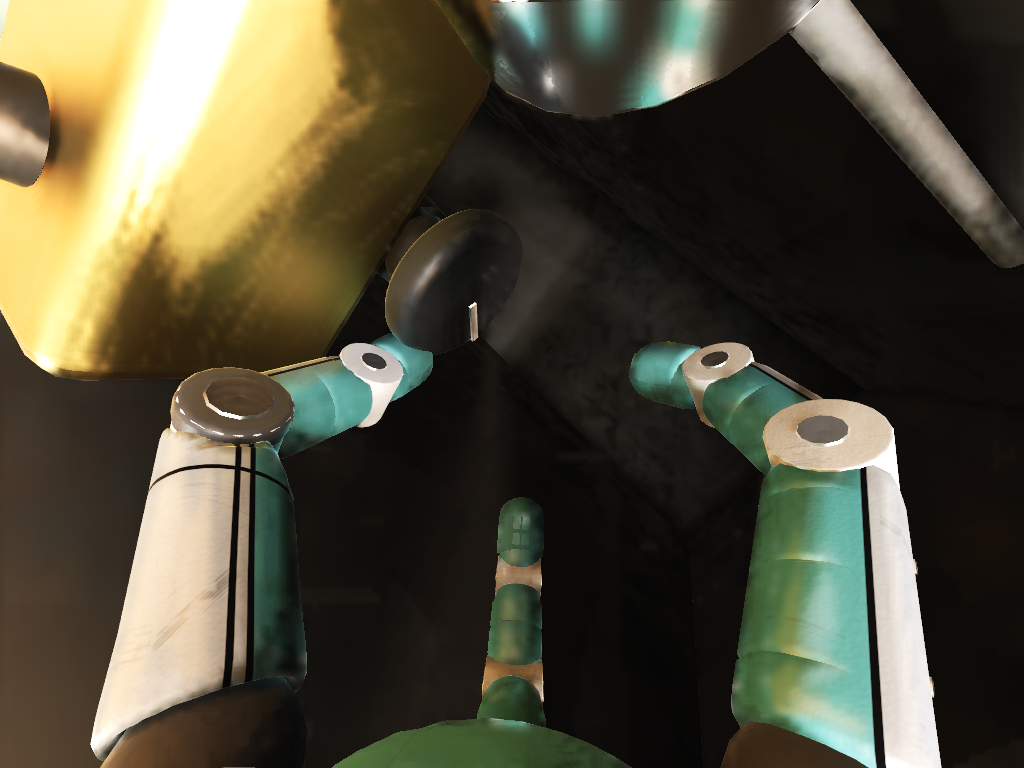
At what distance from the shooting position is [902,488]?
0.256 m

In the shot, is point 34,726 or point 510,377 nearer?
point 34,726

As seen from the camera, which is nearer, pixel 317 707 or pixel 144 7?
pixel 144 7

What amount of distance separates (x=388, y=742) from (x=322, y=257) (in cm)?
8.9

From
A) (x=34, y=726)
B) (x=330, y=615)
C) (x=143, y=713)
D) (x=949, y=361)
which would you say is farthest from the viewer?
(x=949, y=361)

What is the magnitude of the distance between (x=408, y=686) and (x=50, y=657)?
0.103 metres

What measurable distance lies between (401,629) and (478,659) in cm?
4.0

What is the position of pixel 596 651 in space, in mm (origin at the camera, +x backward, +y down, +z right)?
(-229, 158, 50)

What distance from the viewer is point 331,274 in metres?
0.094

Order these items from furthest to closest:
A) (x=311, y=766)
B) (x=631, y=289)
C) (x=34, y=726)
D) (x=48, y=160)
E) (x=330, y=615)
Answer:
(x=631, y=289), (x=330, y=615), (x=311, y=766), (x=34, y=726), (x=48, y=160)

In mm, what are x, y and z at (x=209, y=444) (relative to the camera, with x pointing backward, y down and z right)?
(-61, 10, -48)

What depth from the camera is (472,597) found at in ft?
0.660

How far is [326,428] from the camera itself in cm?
8.4

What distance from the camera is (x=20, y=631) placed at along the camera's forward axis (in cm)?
10.0

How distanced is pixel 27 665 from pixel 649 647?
295mm

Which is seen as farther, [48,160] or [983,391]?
[983,391]

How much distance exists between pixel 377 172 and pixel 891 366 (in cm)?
41.2

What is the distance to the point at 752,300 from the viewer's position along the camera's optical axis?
0.436 meters

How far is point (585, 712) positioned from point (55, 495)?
232 mm

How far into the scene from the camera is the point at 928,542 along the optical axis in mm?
208

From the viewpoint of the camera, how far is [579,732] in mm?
180

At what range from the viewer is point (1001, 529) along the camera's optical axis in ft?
0.599

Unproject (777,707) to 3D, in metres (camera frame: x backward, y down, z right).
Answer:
(-0.042, 0.035, 0.029)
